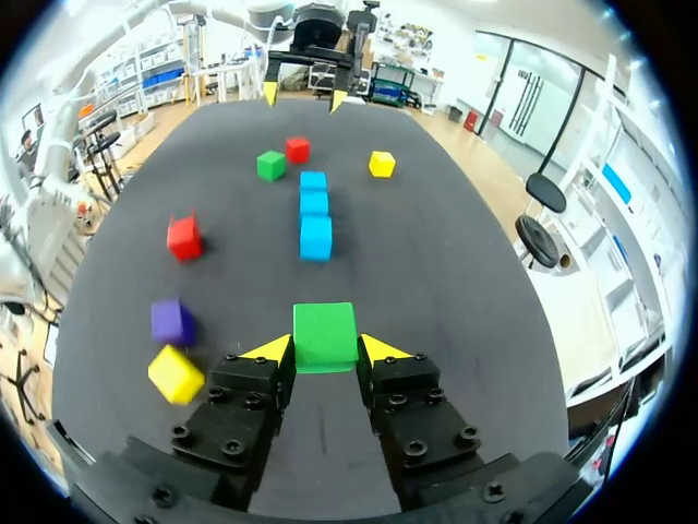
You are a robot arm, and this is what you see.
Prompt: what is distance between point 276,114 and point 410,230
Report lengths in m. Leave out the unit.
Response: 0.444

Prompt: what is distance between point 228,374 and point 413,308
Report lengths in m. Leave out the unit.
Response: 0.196

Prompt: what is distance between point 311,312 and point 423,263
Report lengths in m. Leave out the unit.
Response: 0.192

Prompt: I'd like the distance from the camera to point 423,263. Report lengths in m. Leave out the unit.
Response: 0.256

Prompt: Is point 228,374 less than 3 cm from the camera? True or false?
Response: false

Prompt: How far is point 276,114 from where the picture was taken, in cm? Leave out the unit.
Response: 48.3

